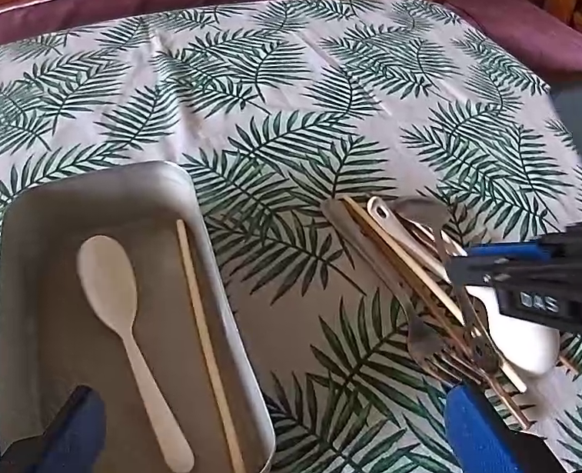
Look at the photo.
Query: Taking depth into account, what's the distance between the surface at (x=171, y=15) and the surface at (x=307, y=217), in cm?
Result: ~42 cm.
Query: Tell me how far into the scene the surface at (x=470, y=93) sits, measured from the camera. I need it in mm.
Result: ~509 mm.
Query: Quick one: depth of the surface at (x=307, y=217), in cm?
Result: ~35 cm.
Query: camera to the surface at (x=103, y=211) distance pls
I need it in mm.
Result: ~301 mm.
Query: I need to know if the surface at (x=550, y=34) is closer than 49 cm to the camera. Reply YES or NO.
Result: NO.
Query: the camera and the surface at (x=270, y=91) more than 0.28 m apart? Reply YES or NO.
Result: YES.
